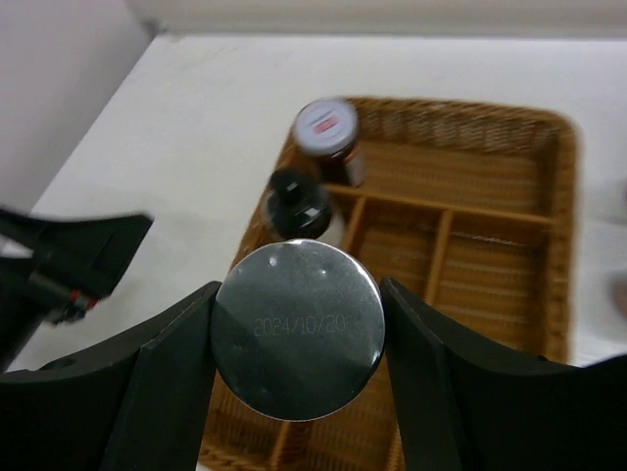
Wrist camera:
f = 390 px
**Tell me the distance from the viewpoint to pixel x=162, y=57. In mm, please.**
697 mm

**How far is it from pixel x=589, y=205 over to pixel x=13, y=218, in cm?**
50.1 cm

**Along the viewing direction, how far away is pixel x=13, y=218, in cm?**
25.9 cm

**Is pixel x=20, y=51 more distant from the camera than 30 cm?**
Yes

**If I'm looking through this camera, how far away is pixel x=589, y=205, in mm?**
387 mm

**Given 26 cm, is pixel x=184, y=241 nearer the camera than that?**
No

